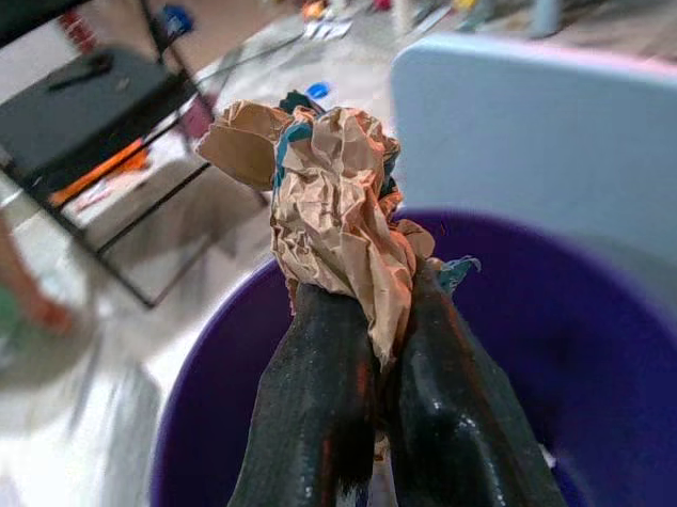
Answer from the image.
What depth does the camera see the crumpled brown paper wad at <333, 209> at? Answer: 8.3 cm
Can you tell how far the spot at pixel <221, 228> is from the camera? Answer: 116.5 cm
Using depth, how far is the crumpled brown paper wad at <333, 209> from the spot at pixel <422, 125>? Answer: 31.3 cm
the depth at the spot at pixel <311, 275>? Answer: 8.1 cm
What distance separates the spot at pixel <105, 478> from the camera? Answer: 83.2 cm
